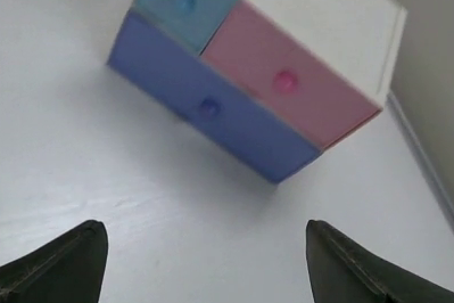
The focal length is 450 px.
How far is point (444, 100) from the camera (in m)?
0.665
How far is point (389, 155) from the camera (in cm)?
66.0
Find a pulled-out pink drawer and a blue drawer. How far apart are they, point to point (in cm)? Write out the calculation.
Pulled-out pink drawer: at (248, 49), depth ≈ 38.5 cm
Blue drawer: at (145, 55), depth ≈ 42.5 cm
Gap across the image ≈ 9.7 cm
Depth gap = 42.5 − 38.5 = 4.0 cm
Straight-line distance = √(gap across the image² + depth gap²) = √(9.7² + 4.0²) = 10.5 cm
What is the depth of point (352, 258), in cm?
10.5
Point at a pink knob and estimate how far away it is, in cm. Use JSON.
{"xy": [286, 80], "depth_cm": 40.1}
